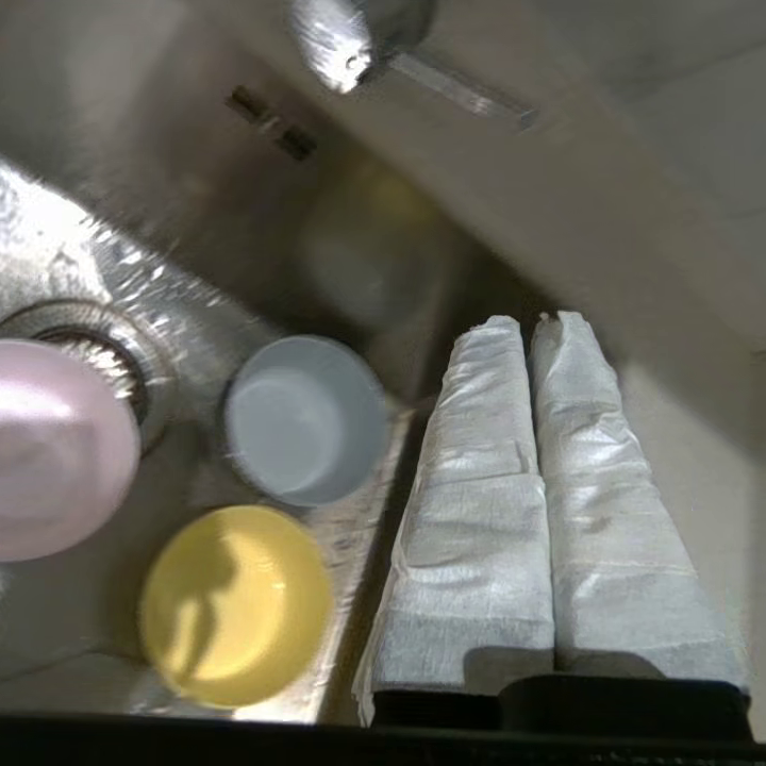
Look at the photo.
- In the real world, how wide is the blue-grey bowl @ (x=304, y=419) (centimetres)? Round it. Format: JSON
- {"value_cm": 13}
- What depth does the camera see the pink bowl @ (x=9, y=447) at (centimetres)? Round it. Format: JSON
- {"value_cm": 41}
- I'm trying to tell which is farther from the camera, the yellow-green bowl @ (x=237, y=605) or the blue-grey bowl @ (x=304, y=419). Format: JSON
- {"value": "blue-grey bowl"}
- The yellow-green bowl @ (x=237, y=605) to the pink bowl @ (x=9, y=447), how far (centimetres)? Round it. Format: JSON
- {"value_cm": 17}
